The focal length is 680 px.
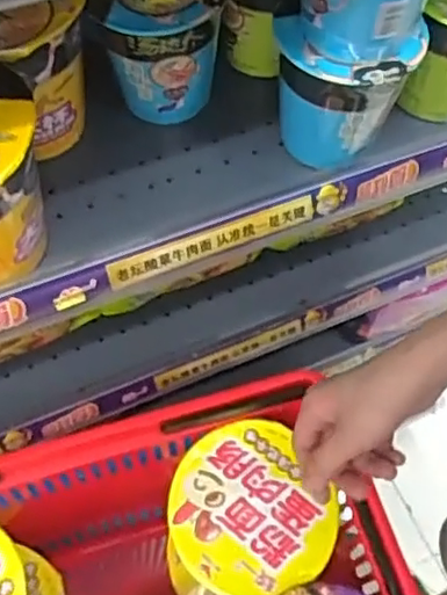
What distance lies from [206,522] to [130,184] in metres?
0.301

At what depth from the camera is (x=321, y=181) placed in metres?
0.534

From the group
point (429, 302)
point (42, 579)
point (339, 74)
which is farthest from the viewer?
point (429, 302)

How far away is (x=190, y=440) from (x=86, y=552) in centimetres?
23.4

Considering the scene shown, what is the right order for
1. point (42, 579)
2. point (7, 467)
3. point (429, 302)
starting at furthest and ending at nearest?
1. point (429, 302)
2. point (42, 579)
3. point (7, 467)

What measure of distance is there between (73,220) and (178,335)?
0.857 feet

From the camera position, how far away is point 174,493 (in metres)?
0.634

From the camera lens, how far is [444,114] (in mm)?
554

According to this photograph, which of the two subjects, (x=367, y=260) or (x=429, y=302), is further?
(x=429, y=302)

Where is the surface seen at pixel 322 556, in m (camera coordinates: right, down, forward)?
(0.083, 0.214, 0.608)

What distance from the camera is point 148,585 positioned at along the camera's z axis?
0.791m

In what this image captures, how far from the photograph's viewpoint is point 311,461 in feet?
1.777

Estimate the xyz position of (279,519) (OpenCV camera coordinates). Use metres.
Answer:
(0.049, 0.190, 0.624)

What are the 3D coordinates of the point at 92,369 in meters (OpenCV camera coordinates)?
(-0.137, 0.073, 0.727)

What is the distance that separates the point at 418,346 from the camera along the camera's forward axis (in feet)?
1.574

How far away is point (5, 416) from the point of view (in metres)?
0.705

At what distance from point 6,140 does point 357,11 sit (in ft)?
0.732

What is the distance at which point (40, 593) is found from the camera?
694mm

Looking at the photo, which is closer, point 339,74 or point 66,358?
point 339,74

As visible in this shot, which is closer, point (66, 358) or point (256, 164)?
point (256, 164)

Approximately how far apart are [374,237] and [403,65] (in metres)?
0.372

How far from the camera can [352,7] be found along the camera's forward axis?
39.4 centimetres

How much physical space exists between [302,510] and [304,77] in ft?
1.247
